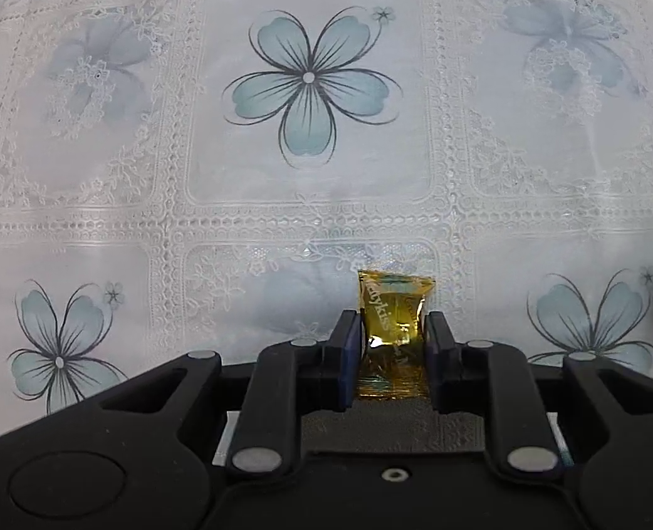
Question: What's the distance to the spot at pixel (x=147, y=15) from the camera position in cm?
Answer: 21.3 cm.

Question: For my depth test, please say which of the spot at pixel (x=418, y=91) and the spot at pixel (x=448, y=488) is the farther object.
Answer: The spot at pixel (x=418, y=91).

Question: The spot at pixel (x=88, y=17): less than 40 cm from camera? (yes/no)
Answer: Yes.

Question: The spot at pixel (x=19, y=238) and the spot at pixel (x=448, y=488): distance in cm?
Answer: 24.0 cm.

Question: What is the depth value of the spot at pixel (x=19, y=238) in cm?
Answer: 21.1 cm.

